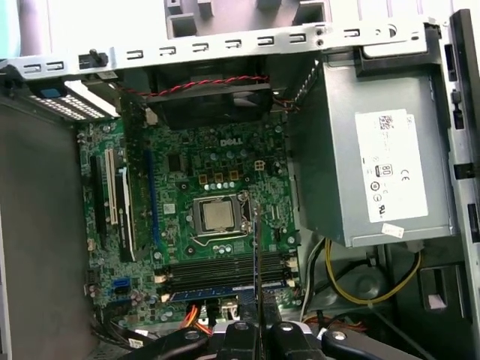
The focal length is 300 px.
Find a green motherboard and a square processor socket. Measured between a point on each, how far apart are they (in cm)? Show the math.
Green motherboard: at (193, 185), depth ≈ 35.0 cm
Square processor socket: at (219, 215), depth ≈ 34.4 cm
Offset in the image plane ≈ 4.6 cm
Depth offset = 35.0 − 34.4 = 0.6 cm
Distance = √(offset in the image plane² + depth offset²) = √(4.6² + 0.6²) = 4.6 cm
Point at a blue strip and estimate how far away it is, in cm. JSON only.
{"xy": [155, 226], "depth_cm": 33.8}
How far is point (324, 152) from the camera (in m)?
0.235
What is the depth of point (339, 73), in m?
0.214
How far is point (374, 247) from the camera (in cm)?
36.0
